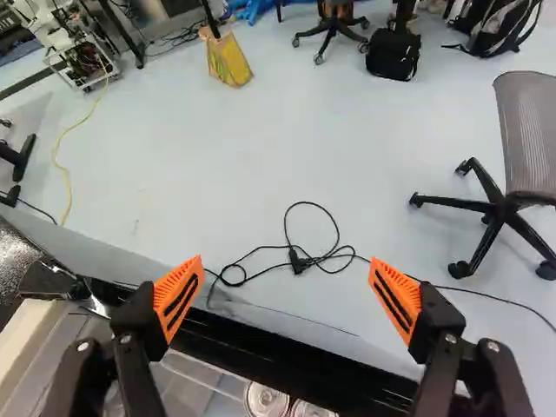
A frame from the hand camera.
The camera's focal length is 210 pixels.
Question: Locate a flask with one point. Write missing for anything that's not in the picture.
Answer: missing

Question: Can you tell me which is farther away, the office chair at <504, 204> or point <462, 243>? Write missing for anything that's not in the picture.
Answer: point <462, 243>

